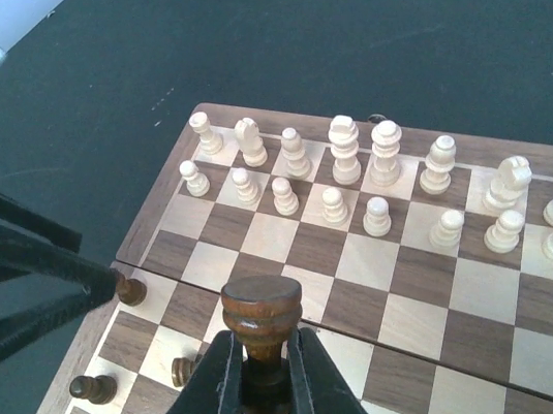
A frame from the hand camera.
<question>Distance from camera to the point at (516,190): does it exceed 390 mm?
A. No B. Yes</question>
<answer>A</answer>
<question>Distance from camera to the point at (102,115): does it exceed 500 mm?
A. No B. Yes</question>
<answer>A</answer>
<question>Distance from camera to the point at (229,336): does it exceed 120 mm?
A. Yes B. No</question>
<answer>B</answer>
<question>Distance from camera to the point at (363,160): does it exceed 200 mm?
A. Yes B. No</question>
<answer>A</answer>
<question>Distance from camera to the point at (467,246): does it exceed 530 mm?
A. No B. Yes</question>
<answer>A</answer>
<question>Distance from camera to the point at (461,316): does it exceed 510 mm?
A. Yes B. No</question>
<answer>B</answer>
